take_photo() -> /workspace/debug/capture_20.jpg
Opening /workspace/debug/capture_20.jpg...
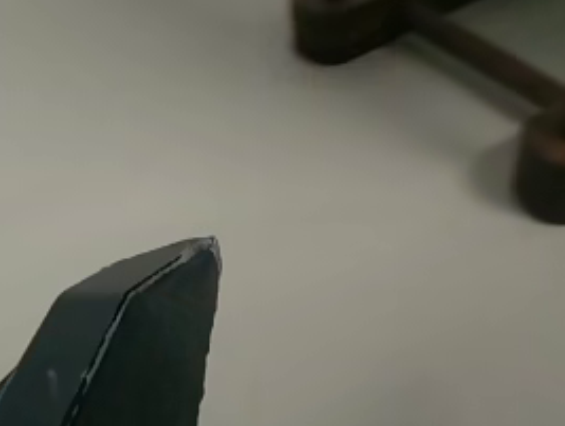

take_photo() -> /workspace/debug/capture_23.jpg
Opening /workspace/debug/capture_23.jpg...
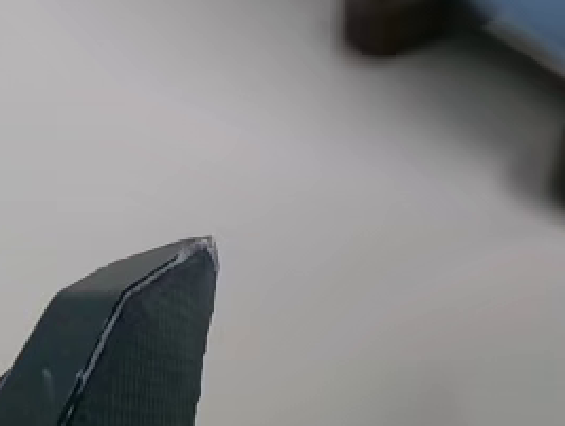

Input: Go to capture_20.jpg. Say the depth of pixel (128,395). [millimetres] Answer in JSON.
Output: {"result_mm": 75}
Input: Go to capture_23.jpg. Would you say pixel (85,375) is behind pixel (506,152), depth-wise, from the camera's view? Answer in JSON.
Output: {"result": false}
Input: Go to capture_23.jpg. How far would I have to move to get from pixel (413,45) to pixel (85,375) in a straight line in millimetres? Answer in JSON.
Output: {"result_mm": 222}
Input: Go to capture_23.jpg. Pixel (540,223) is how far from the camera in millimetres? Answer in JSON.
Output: {"result_mm": 216}
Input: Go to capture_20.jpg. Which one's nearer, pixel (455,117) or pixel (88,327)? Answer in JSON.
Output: {"result": "pixel (88,327)"}
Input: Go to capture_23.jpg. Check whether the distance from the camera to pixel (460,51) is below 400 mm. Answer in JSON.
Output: {"result": true}
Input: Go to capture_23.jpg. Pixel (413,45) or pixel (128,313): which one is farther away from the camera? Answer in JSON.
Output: {"result": "pixel (413,45)"}
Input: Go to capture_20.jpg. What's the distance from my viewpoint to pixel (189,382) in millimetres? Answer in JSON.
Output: {"result_mm": 94}
